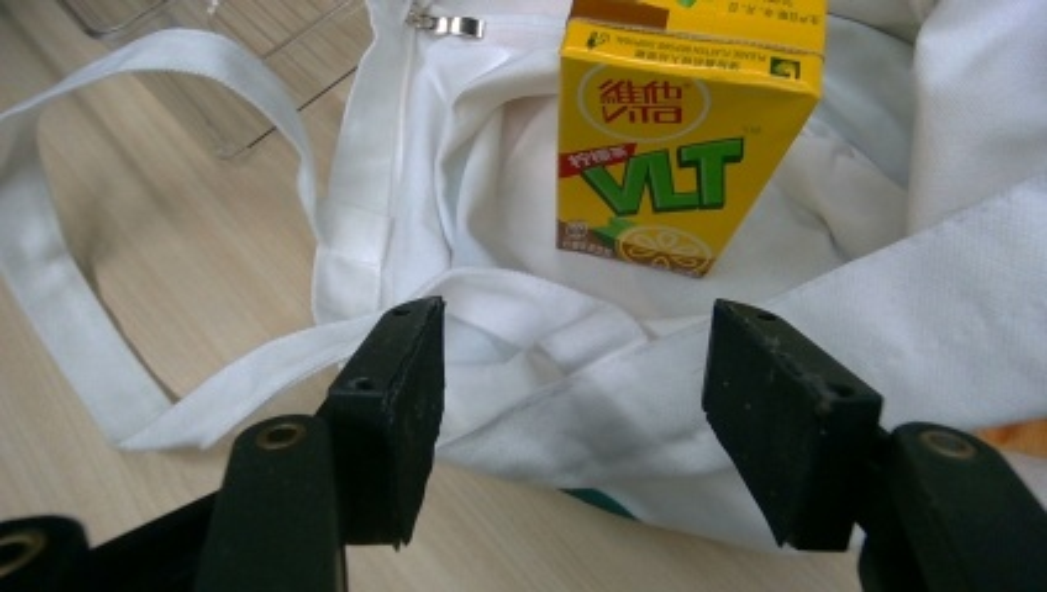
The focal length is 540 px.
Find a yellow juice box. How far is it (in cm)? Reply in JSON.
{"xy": [692, 72], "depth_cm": 12.9}
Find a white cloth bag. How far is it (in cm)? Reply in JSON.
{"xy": [887, 250], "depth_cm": 12.1}
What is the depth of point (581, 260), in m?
0.23
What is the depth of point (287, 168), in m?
0.26
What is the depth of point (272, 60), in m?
0.28
